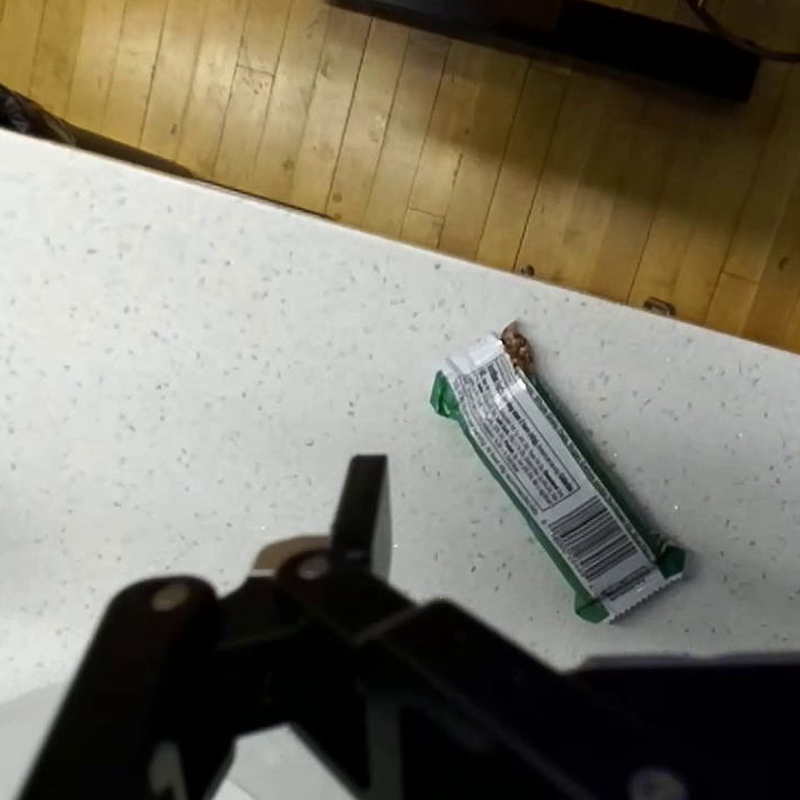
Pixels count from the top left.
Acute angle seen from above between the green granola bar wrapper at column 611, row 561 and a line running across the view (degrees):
53
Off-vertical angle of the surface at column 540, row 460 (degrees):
89
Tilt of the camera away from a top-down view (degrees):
13
